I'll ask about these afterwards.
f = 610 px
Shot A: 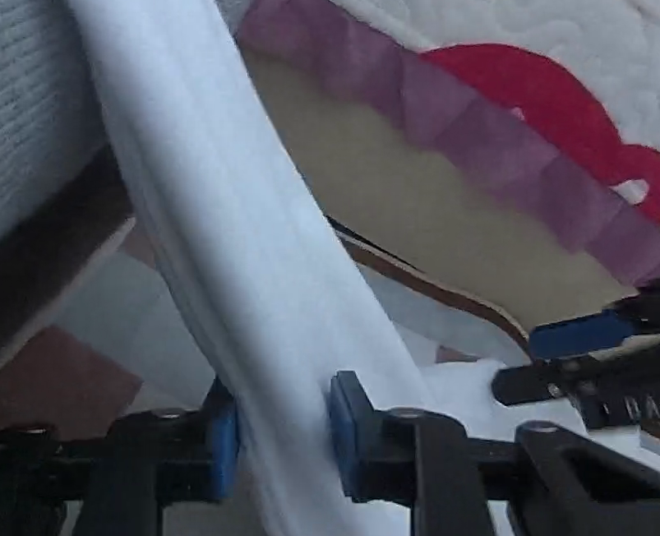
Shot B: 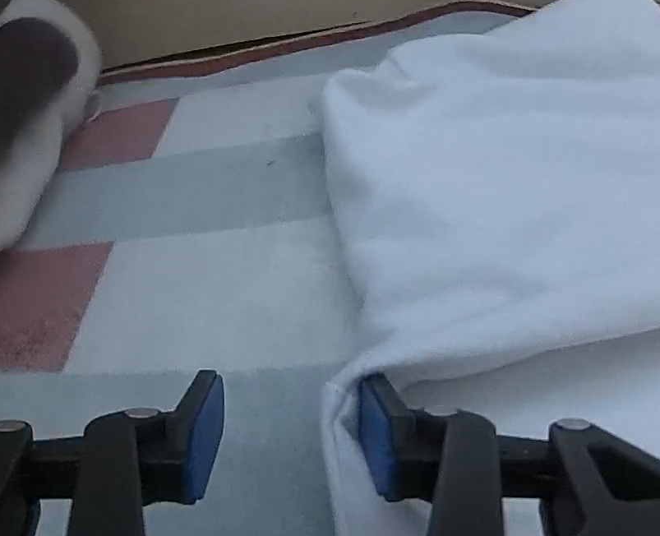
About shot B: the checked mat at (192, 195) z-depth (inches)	10.5
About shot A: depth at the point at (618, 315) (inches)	10.6
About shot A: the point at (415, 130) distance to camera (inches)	13.7
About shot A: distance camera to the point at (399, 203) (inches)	14.8
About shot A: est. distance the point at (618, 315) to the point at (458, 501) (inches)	9.0
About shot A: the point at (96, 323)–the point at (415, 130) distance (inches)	8.1
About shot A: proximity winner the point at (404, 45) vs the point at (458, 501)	point at (458, 501)
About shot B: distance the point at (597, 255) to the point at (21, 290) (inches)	8.7
